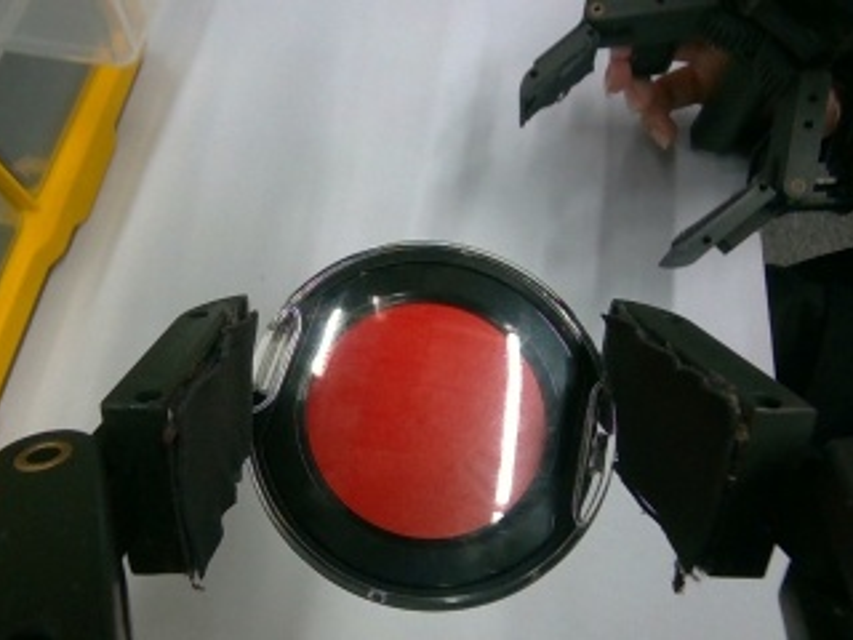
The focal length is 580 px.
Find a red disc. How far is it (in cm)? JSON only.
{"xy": [425, 412], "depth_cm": 8.5}
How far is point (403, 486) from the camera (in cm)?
8.1
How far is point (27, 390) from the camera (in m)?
0.266
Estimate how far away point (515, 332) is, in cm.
9.0
